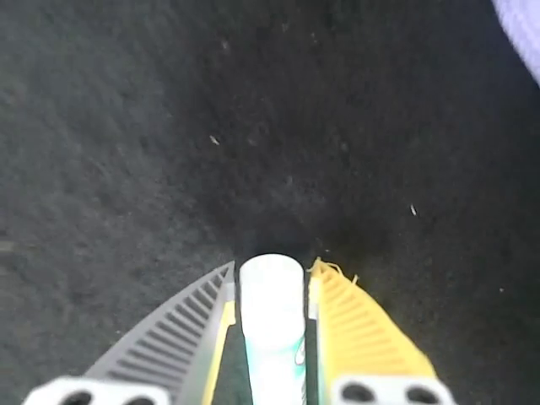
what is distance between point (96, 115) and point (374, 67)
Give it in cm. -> Just about 10.3 cm.
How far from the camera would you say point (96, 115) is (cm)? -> Estimated at 14.4 cm.
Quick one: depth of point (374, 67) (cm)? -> About 13.7 cm.
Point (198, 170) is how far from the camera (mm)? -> That's 153 mm.
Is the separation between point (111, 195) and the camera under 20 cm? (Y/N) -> Y
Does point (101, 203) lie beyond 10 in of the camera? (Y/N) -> N
